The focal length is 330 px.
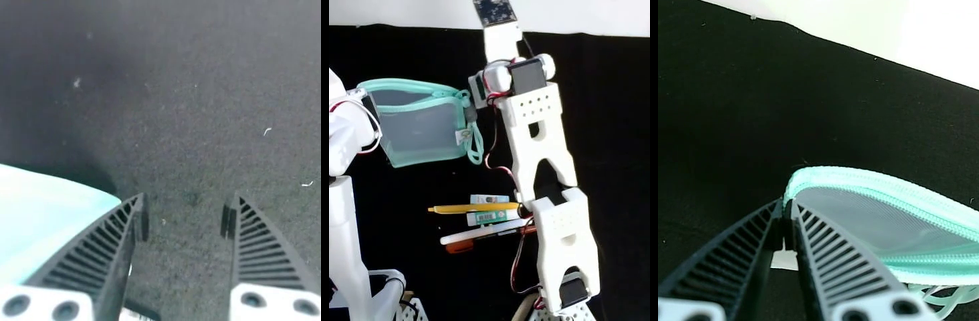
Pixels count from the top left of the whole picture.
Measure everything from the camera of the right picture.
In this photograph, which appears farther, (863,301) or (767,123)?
(767,123)

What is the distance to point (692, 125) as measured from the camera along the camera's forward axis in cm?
29.1

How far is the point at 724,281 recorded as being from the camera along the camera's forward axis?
8.8 centimetres

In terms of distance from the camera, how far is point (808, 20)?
0.350 meters

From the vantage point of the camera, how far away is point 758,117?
0.309 metres

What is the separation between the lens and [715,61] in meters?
0.311

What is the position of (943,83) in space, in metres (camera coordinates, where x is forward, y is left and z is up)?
(0.357, -0.135, 0.083)

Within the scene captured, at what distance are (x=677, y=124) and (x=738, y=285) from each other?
236mm

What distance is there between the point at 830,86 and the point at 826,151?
0.070 metres

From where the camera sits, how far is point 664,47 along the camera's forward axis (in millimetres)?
304

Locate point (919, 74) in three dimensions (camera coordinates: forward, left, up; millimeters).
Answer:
(353, -108, 92)

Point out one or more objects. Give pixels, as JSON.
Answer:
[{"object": "pouch", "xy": [886, 218]}]

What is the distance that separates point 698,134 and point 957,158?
10.03 inches

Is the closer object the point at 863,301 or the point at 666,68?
the point at 863,301

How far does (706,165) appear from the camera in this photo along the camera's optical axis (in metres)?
0.286

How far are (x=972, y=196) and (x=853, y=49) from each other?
0.193 m

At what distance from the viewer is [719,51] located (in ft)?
1.033

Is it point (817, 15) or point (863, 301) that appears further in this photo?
point (817, 15)
